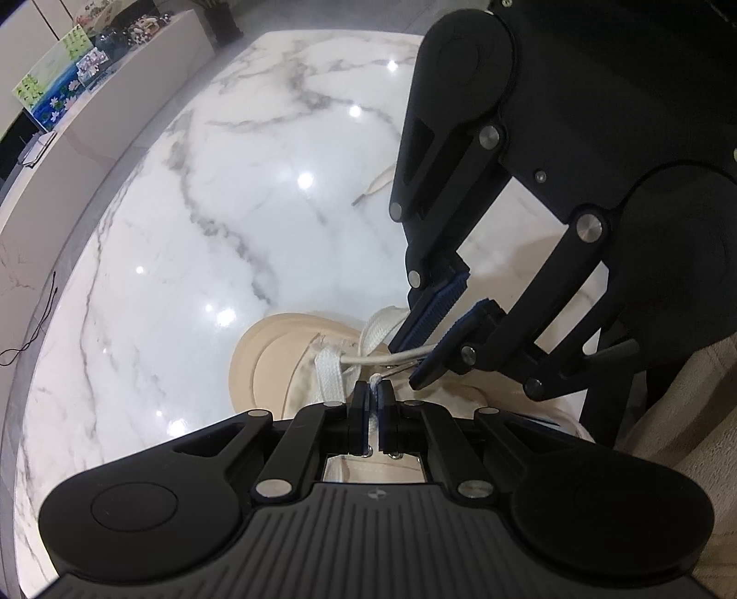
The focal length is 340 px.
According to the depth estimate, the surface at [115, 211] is 34.2 cm from the camera.
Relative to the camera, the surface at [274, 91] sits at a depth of 37.3 cm.
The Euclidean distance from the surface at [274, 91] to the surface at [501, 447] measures 46.3 cm.
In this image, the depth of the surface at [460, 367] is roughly 12.8 cm.
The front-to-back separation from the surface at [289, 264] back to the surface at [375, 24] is 82.2 cm.
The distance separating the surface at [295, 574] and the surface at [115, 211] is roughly 47.7 cm.
